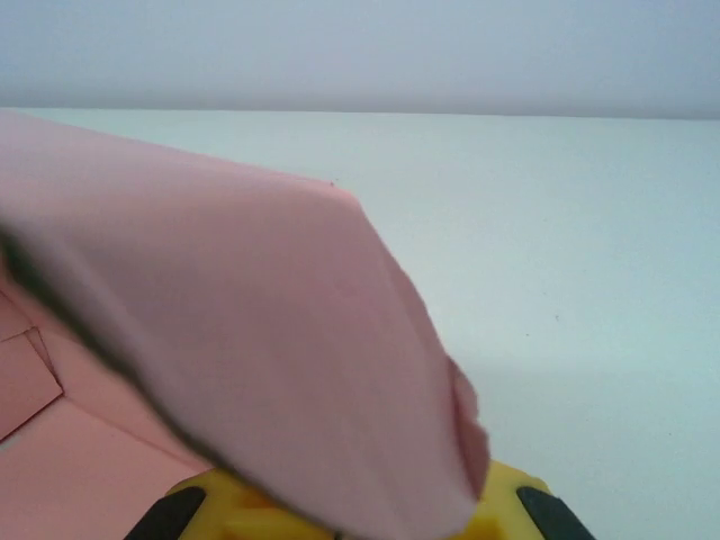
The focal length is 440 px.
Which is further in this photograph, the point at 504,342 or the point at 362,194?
the point at 362,194

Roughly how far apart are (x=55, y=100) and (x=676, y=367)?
2.207 ft

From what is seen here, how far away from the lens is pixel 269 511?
0.196 feet

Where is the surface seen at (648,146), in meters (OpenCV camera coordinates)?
(0.290, -0.124, 0.440)

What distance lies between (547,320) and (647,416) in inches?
2.54

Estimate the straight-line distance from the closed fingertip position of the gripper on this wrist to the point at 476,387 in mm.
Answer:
118

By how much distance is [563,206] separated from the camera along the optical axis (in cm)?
33.6

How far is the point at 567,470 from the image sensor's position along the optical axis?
0.550ft

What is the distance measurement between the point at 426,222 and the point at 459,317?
98 millimetres

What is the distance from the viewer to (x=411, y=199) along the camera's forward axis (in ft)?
1.113

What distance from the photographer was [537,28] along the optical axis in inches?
19.00

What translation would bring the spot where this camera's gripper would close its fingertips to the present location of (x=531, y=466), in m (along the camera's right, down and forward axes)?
(0.065, 0.041, 0.075)

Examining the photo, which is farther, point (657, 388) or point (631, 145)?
point (631, 145)

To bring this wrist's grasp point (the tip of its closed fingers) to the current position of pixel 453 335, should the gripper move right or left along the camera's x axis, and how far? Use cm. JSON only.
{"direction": "right", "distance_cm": 4.6}

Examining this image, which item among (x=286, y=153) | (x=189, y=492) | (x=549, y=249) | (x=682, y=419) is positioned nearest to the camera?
(x=189, y=492)

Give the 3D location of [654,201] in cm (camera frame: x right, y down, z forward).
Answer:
(23.2, -5.4, 34.6)

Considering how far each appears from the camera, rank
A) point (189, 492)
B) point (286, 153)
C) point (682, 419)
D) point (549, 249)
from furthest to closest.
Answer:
point (286, 153)
point (549, 249)
point (682, 419)
point (189, 492)

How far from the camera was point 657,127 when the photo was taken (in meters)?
0.482

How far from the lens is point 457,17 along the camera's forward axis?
0.477 m

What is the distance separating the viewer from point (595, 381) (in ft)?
0.664

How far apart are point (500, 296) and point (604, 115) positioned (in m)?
0.422

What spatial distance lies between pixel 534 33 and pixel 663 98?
0.188 metres

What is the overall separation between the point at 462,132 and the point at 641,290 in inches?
10.29

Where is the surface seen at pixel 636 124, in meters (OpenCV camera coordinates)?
(0.309, -0.164, 0.490)

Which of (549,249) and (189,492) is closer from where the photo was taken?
(189,492)

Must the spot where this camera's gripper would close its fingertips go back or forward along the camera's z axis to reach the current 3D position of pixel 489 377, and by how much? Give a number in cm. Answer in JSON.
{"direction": "forward", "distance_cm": 11.0}

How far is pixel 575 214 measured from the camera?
327 mm
